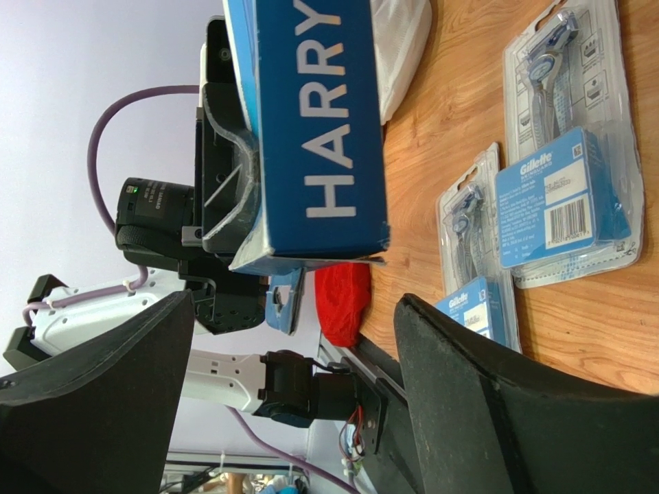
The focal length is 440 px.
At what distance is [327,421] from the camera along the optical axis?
768mm

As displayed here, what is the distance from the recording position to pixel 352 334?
27.04 inches

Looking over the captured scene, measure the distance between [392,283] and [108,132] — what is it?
62.7cm

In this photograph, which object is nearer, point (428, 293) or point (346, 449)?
point (428, 293)

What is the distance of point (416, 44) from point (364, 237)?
0.476 m

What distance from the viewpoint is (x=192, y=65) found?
852 millimetres

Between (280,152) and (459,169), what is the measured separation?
1.154ft

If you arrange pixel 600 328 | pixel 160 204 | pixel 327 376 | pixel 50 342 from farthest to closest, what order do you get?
1. pixel 327 376
2. pixel 50 342
3. pixel 160 204
4. pixel 600 328

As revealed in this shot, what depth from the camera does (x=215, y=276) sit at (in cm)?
35.2

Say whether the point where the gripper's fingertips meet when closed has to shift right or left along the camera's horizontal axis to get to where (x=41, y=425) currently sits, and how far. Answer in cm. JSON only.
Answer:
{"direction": "left", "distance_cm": 2.7}

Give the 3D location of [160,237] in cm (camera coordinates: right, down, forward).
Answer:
(-12.3, -0.7, 31.3)

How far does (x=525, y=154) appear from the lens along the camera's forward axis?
1.084 feet

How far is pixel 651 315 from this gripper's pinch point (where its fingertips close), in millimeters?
184

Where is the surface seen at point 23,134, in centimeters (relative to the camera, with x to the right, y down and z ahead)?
(-58.0, -21.5, 78.8)

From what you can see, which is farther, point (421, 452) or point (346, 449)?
point (346, 449)

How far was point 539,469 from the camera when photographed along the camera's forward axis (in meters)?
0.063

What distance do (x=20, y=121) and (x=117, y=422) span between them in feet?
3.048

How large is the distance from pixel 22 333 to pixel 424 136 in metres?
0.478

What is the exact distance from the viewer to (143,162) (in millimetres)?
839

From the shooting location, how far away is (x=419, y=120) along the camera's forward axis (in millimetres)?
542

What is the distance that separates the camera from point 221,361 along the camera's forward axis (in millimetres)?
547

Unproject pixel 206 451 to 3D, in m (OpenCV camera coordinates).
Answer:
(-0.251, 0.420, 0.886)

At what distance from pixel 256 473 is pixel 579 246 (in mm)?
811

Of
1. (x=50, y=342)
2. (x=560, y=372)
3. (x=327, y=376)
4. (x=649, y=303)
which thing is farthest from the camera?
(x=327, y=376)

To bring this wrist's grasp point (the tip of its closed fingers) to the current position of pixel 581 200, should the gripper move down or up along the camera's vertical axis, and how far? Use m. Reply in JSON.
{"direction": "up", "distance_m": 0.042}

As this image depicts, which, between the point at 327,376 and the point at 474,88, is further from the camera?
the point at 327,376

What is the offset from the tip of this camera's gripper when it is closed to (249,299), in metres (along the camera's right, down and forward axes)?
(-0.053, 0.026, 0.208)
